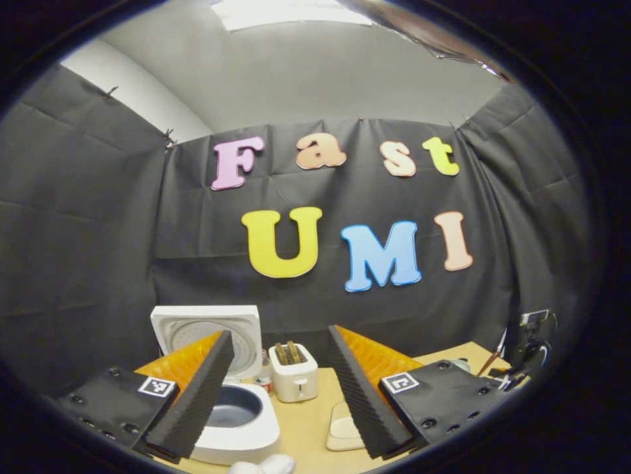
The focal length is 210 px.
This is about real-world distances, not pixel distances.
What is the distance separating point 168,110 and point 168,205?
1850mm

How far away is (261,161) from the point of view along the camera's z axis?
3.448 ft

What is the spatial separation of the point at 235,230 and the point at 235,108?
8.032ft

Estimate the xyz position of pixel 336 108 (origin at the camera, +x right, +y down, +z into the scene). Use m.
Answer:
(0.368, -1.925, 2.326)

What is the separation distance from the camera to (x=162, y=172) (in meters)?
1.018

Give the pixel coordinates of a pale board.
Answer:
(341,428)

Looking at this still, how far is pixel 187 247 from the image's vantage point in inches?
36.23

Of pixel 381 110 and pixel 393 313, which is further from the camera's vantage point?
pixel 381 110

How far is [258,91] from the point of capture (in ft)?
6.522

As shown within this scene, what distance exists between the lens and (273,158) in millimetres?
1055

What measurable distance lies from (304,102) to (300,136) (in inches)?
68.26

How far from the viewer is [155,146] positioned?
93.3 cm

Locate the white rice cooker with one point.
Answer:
(244,428)

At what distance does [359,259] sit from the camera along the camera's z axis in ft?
3.042

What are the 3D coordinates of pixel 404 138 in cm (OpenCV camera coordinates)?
(56.7, -65.8, 106.1)

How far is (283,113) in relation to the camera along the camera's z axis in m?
2.413

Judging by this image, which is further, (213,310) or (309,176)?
(309,176)

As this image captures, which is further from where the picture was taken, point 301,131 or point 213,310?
point 301,131

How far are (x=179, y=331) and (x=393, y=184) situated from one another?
1.100m
